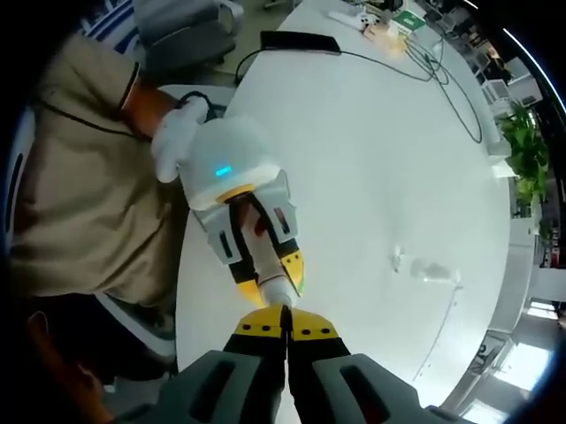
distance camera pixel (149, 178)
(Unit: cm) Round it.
That's 22 cm.
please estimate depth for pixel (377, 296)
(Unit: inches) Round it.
Estimated at 10 in.
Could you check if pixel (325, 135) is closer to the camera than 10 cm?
No.
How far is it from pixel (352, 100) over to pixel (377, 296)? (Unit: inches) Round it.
About 13 in apart.
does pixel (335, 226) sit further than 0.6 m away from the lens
No.
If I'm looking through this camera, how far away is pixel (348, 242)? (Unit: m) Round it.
The depth is 0.26 m.
